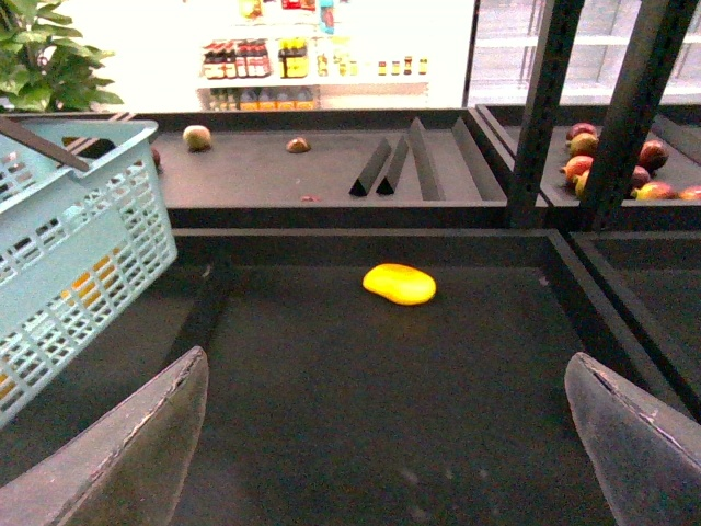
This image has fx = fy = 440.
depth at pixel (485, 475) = 49.8cm
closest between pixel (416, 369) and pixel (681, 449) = pixel (681, 449)
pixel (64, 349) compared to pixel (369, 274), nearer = pixel (64, 349)
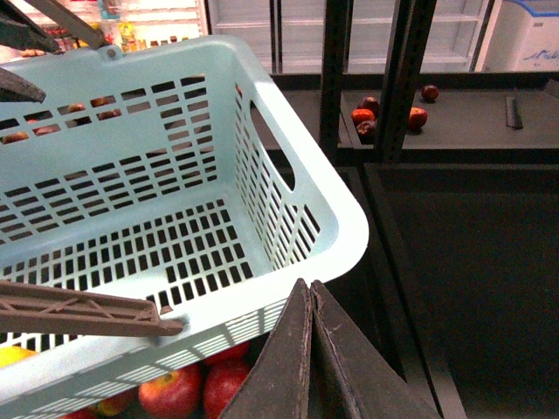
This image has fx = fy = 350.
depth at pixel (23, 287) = 12.1cm
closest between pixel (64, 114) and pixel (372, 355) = pixel (372, 355)
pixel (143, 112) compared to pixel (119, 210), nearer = pixel (143, 112)
